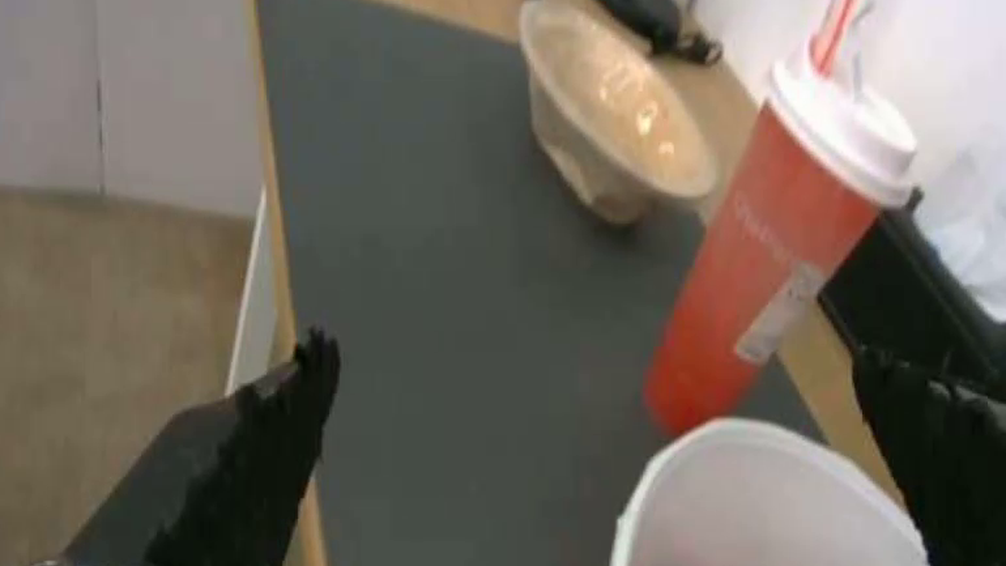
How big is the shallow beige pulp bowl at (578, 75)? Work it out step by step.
Real size ≈ 20.0 cm
Endpoints: (526, 1), (668, 203)
Size in the image = √((668 - 526)² + (203 - 1)²) = 247 px
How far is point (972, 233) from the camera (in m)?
0.590
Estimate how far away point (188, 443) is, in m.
0.085
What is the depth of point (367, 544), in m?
0.295
